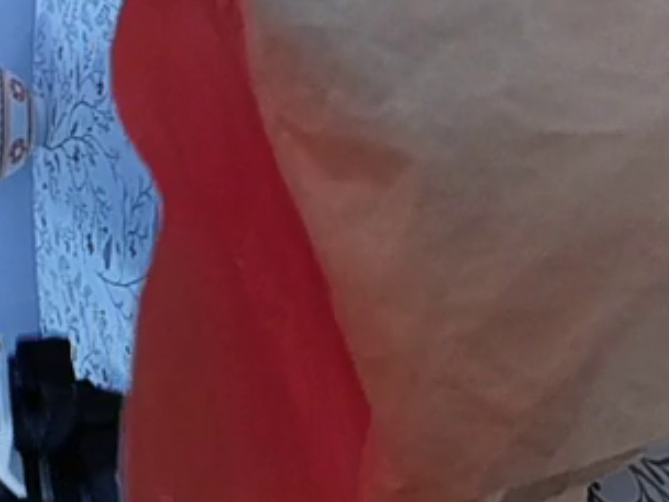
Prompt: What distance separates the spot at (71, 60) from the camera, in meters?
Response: Approximately 0.593 m.

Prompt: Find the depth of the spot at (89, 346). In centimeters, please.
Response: That's 61.5 cm.

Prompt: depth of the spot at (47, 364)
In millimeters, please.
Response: Roughly 277 mm from the viewpoint.

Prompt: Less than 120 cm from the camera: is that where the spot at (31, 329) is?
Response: Yes

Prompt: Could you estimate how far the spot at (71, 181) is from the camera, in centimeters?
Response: It's about 61.0 cm away.

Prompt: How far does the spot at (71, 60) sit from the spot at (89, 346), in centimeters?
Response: 23.9 cm

